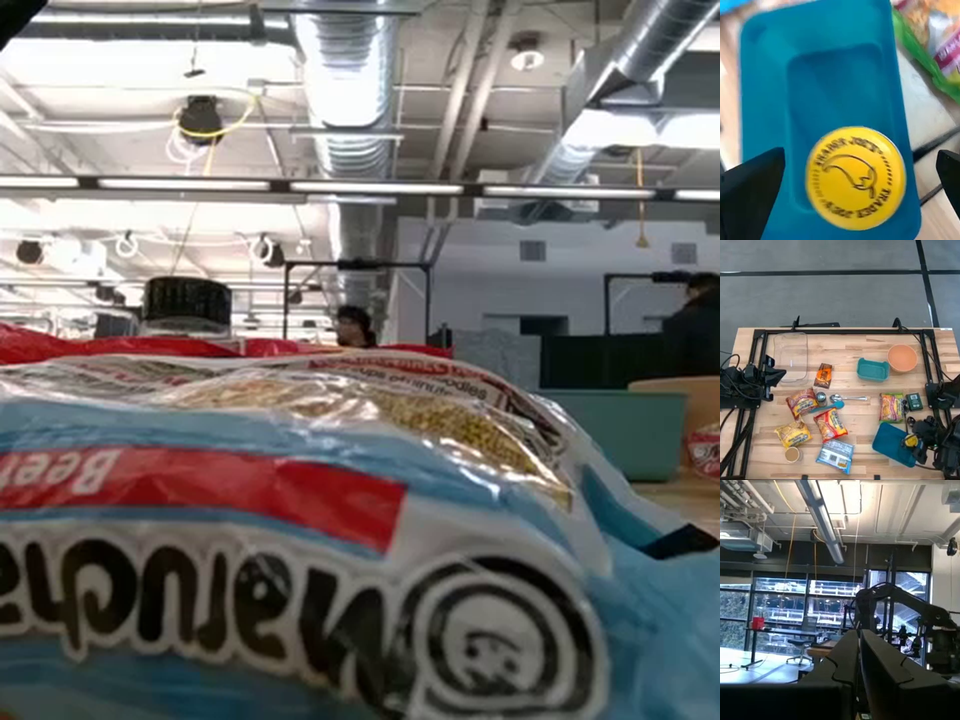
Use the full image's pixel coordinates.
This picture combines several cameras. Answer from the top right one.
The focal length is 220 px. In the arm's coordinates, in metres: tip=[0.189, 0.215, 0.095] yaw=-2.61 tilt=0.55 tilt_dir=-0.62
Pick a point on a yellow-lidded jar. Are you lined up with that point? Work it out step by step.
Yellow-lidded jar: at (855, 181)
Going straight down, the gripper lands at: (863, 157)
Gap right in the image ≈ -0.002 m
Gap up in the image ≈ -0.011 m
Image right, in the arm's axes = (cos(yaw), sin(yaw)) = (cos(-2.61), sin(-2.61)) = (-0.862, -0.507)
Image up, in the arm's axes = (-sin(yaw), cos(yaw)) = (0.507, -0.862)
Move = gap right × image right + gap up × image up = -0.002 × (-0.862, -0.507) + (-0.011) × (0.507, -0.862) = (-0.004, 0.010) m
Target = tip + move = (0.189, 0.215) + (-0.004, 0.010) = (0.185, 0.225) m
Distance to move = √((-0.004)² + 0.010²) = 0.011 m
Lined up (within 0.02 m)? 0.011 < 0.02, so yes
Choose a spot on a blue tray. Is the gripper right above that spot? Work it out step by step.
Blue tray: at (822, 80)
Going straight down, the gripper lands at: (863, 157)
Gap right in the image ≈ -0.058 m
Gap up in the image ≈ 0.078 m
Image right, in the arm's axes = (cos(yaw), sin(yaw)) = (cos(-2.61), sin(-2.61)) = (-0.862, -0.507)
Image up, in the arm's axes = (-sin(yaw), cos(yaw)) = (0.507, -0.862)
Move = gap right × image right + gap up × image up = -0.058 × (-0.862, -0.507) + 0.078 × (0.507, -0.862) = (0.090, -0.038) m
Target = tip + move = (0.189, 0.215) + (0.090, -0.038) = (0.279, 0.177) m
Distance to move = √(0.090² + (-0.038)²) = 0.098 m
Lined up (within 0.02 m)? 0.098 ≥ 0.02, so no
